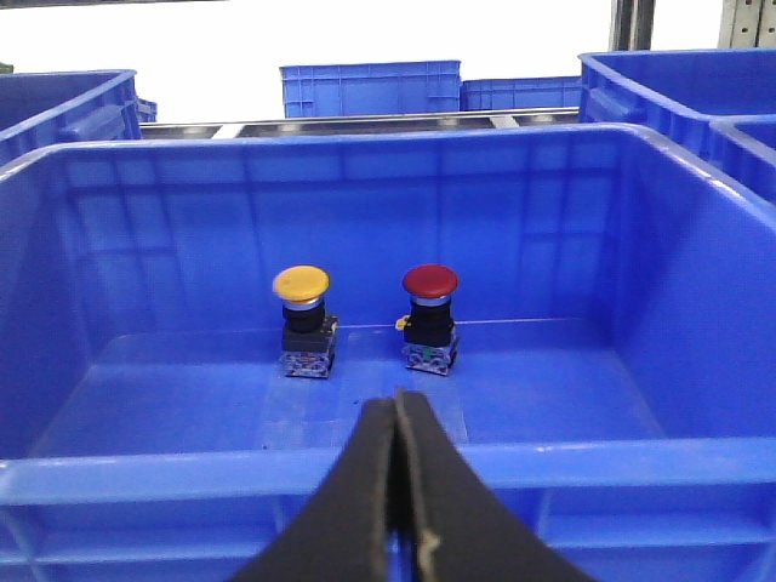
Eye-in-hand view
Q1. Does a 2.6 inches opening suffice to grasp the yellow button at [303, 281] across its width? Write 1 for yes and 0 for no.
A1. 1

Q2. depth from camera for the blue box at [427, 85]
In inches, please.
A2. Its depth is about 46.3 inches.

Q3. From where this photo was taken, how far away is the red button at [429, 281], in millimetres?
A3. 396 millimetres or so.

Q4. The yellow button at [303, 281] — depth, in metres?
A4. Approximately 0.396 metres.

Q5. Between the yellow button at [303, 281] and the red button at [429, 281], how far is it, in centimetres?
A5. About 8.4 centimetres.

